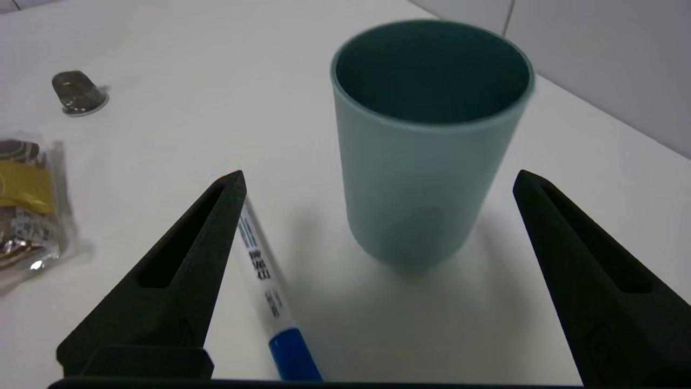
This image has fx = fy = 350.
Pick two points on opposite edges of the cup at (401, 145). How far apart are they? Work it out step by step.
True size ≈ 12.2 cm
Opposite edges: (358, 243), (457, 22)
Size in pixels = √((457 - 358)² + (243 - 22)²) = 242 px
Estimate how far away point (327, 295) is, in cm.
18.9
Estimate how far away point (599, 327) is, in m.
0.07
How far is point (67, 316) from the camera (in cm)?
18.5
